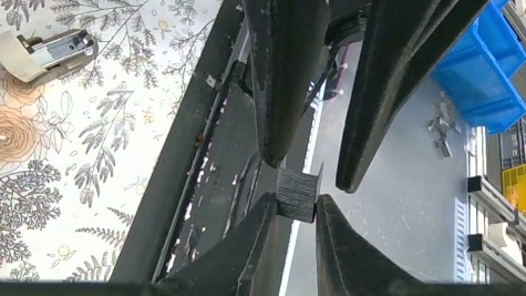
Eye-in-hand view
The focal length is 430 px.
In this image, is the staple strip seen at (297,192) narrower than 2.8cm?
Yes.
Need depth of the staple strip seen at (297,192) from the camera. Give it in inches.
5.3in.
